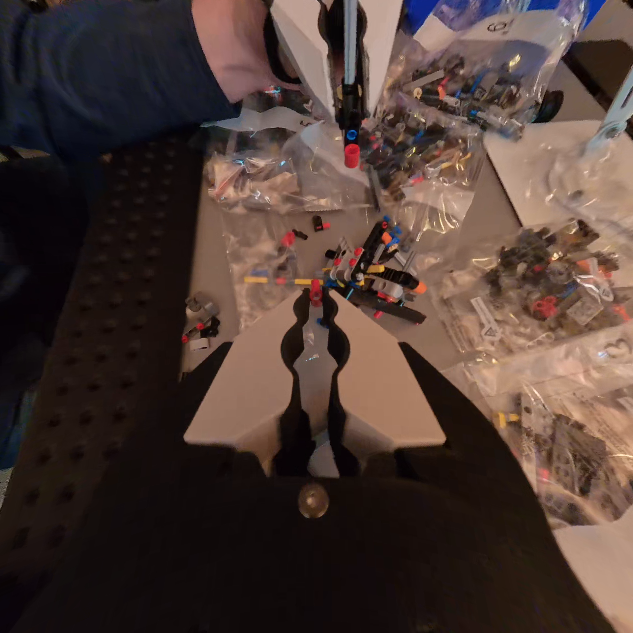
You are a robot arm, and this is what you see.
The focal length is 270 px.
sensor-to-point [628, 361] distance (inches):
8
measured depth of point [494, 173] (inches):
12
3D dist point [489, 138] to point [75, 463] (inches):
19
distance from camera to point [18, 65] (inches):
9
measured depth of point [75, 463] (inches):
7
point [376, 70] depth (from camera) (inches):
5
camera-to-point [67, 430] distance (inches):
7
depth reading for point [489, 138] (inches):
12
